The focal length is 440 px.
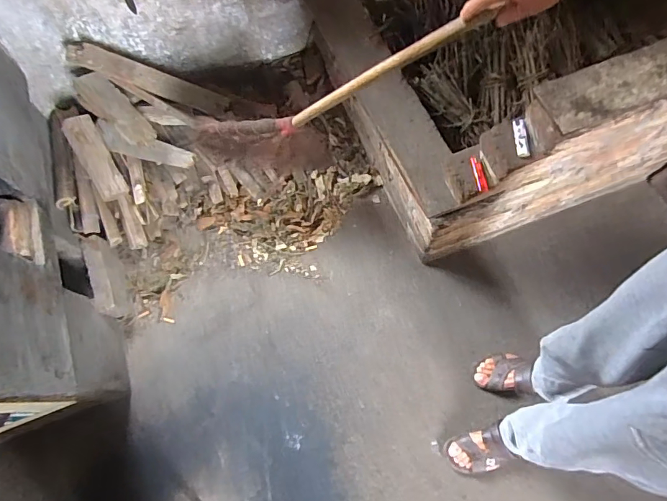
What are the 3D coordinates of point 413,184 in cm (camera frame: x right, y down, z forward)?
(19.8, -16.2, 109.2)

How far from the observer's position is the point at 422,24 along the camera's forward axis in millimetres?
1319

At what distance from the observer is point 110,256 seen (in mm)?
1344

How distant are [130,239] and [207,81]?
59.0cm

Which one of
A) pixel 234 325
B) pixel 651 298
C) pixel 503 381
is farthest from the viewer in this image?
pixel 234 325

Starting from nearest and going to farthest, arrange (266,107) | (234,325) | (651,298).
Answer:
(651,298), (234,325), (266,107)

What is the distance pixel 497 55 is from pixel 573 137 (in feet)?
1.690

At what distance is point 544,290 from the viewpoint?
4.439 feet

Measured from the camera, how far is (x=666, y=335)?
50.6cm

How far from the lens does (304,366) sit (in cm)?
128.6

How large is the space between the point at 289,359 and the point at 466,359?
51.3 centimetres

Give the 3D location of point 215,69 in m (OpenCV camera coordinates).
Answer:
(-0.412, -0.631, 1.545)

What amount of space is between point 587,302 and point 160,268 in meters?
1.320

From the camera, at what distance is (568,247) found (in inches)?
54.17

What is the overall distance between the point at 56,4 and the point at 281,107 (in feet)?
2.207

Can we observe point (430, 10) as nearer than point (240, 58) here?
Yes

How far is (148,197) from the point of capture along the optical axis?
137.9 centimetres

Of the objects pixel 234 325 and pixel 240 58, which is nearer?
pixel 234 325

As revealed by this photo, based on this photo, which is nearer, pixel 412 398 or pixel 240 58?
pixel 412 398

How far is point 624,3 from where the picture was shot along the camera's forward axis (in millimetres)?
1189

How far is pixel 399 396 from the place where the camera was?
125.5cm

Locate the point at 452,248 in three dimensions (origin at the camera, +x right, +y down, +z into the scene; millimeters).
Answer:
(356, -7, 1328)

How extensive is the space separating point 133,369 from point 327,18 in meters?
1.161
